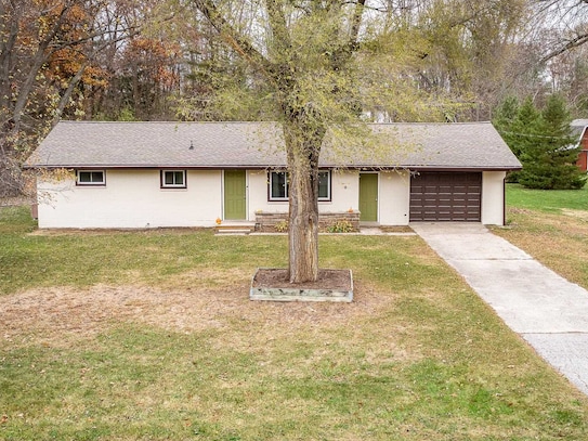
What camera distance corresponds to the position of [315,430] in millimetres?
5551

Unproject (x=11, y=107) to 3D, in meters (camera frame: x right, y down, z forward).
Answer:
(-13.55, -5.40, 27.98)

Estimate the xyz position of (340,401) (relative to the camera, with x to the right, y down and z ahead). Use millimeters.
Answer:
(506, 1961, 6208)

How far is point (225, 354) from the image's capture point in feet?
25.0

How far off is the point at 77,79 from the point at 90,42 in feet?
12.5

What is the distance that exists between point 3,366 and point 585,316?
28.0ft

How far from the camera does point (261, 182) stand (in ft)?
61.0

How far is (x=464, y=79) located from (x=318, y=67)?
140 inches

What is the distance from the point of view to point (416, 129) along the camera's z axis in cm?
2003

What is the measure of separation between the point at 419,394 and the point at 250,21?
6.27 meters

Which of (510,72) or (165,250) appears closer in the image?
(165,250)

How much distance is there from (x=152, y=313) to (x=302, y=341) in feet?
9.26

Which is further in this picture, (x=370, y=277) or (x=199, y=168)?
(x=199, y=168)

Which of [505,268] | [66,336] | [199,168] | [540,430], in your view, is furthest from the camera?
[199,168]

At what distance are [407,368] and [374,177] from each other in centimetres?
1222

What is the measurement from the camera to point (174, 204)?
61.0 ft

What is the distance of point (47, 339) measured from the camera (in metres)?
8.22

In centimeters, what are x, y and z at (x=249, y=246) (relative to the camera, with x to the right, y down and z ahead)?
(-118, 70, 1539)

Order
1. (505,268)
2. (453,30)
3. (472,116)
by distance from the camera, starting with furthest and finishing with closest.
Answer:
1. (472,116)
2. (505,268)
3. (453,30)

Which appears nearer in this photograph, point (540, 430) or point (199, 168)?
point (540, 430)

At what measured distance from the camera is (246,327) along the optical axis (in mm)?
8686

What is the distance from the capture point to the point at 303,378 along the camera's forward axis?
22.4 feet

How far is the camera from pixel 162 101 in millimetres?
36723
